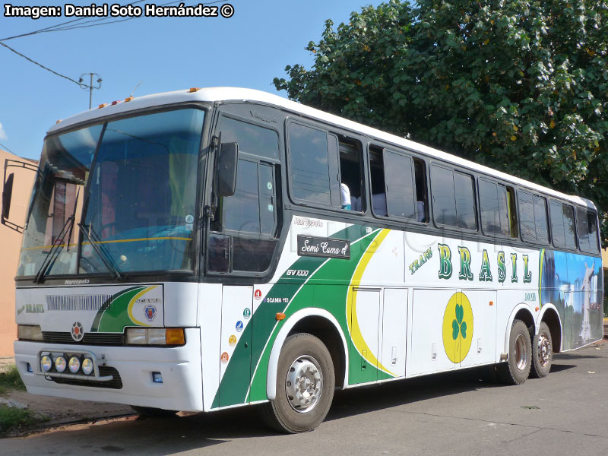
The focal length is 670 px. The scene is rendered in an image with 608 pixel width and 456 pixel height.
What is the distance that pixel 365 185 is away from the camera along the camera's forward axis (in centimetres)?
780

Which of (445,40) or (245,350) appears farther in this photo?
(445,40)

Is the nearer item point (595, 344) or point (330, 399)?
point (330, 399)

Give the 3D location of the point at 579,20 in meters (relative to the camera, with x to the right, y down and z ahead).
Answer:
(5.69, -4.29, 13.84)

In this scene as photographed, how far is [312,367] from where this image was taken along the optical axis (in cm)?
679

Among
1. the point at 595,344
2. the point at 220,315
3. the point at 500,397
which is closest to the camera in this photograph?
the point at 220,315

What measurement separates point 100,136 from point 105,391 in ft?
7.82

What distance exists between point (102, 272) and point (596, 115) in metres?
11.6

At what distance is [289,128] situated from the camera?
684 cm

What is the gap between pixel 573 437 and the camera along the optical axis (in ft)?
22.0

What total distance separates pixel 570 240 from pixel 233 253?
9.41 m

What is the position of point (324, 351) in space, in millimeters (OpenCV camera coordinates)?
(208, 1277, 6926)

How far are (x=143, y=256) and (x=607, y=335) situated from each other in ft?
64.5

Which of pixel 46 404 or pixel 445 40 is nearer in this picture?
pixel 46 404

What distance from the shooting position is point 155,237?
5.70 metres

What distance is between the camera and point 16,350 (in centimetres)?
650

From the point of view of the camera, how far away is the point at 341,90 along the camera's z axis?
15305 mm

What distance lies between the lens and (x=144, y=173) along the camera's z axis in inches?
236

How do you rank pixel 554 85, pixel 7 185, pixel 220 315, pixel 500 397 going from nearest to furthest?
1. pixel 220 315
2. pixel 7 185
3. pixel 500 397
4. pixel 554 85

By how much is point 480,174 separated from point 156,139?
6006 millimetres

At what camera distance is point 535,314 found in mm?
11656

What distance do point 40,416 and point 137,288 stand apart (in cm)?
269

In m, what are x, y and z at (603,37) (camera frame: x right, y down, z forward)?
(6.39, -4.07, 14.30)
